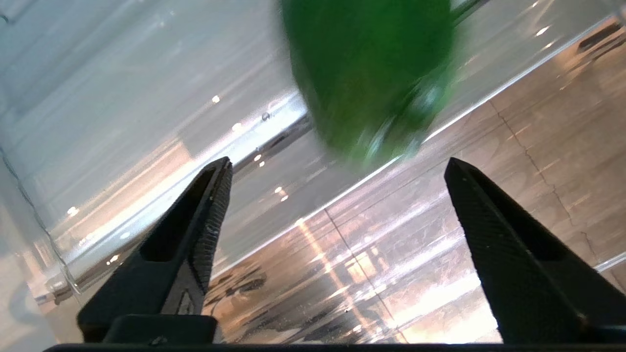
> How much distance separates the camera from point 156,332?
Along the camera's viewing axis, point 156,332 is 2.2 in out.
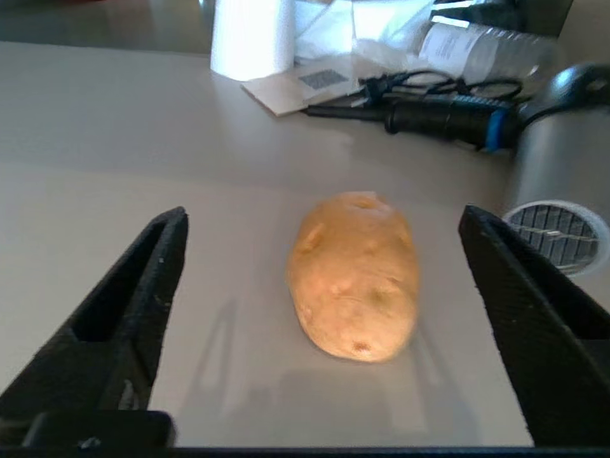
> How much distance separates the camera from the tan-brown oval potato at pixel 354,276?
Along the camera's viewing axis, the tan-brown oval potato at pixel 354,276 is 6.5 in out.
